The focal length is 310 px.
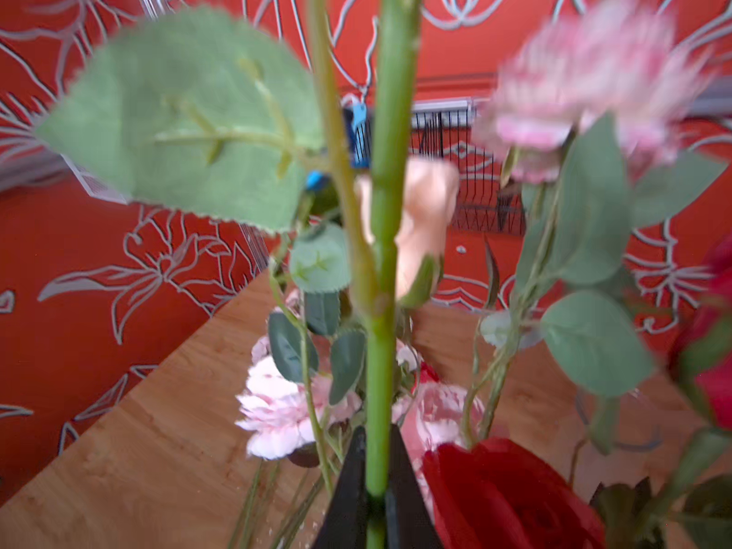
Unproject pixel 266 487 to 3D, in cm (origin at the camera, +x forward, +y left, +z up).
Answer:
(48.4, 15.2, -30.4)

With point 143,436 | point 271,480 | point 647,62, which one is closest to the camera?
point 647,62

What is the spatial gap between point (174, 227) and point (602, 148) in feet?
2.835

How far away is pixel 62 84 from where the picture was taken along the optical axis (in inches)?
21.83

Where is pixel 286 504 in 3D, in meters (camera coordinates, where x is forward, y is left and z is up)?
(0.461, 0.115, -0.313)

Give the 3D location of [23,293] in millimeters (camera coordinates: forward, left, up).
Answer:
(564, 605, -30)

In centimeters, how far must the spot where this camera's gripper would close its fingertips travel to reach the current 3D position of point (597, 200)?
10.2

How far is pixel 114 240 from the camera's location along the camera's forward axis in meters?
0.664

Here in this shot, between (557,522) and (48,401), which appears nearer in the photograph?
(557,522)

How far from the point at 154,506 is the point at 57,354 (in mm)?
354

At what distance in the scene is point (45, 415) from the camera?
622 millimetres

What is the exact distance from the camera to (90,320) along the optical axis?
0.655 meters

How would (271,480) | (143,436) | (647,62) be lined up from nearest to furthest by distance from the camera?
(647,62), (271,480), (143,436)

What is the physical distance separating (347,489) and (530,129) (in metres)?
0.118

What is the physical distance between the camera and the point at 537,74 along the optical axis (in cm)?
10.4

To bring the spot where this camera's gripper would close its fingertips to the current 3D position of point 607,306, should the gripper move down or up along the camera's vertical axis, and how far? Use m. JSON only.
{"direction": "up", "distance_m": 0.038}

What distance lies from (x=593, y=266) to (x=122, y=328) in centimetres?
87.2

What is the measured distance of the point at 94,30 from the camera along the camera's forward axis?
0.576 m

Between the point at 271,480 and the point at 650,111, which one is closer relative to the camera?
the point at 650,111

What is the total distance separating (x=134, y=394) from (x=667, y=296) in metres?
1.015

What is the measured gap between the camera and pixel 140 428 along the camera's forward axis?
0.609 metres

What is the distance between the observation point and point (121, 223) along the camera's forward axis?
67.0 centimetres

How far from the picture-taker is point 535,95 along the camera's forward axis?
10.5 centimetres

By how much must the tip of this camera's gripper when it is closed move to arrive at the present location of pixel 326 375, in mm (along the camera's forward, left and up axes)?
(69, 23, -2)

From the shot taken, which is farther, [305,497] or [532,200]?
[305,497]

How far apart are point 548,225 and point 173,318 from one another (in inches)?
34.87

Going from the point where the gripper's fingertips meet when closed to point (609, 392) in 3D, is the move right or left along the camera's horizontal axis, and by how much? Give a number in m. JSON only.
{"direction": "right", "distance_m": 0.074}
